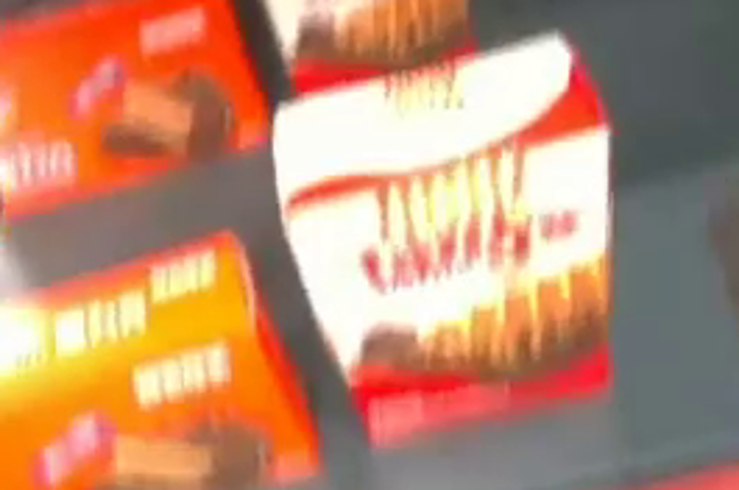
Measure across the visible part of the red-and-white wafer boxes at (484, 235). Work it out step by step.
Real size ≈ 10.2 cm
Edge pixels: (302, 276), (609, 207)
Apparent size = √((609 - 302)² + (276 - 207)²) = 315 px
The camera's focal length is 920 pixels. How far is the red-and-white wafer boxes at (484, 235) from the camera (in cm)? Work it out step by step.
Depth = focal length · real size / apparent size = 920 · 10.2 / 315 = 29.8 cm
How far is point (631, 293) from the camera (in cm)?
38.9
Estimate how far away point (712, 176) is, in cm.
42.1
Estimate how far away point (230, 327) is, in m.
0.31
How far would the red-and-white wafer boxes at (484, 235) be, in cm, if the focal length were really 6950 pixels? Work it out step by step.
Depth = focal length · real size / apparent size = 6950 · 10.2 / 315 = 225.0 cm
